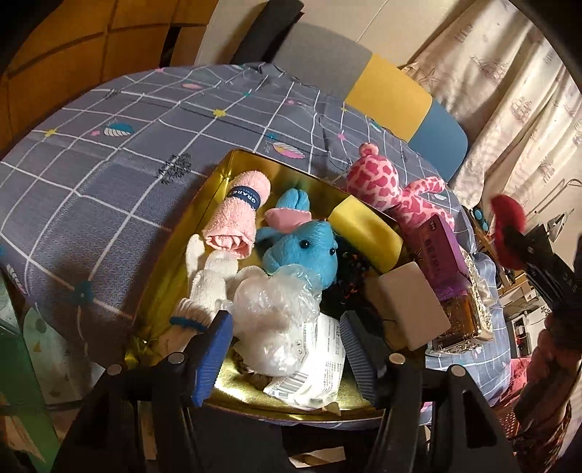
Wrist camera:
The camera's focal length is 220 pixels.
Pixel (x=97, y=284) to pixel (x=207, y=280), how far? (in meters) around 0.119 m
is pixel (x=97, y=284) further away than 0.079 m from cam yes
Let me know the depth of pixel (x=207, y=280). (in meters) around 0.163 m
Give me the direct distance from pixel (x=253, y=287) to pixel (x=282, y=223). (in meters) around 0.117 m
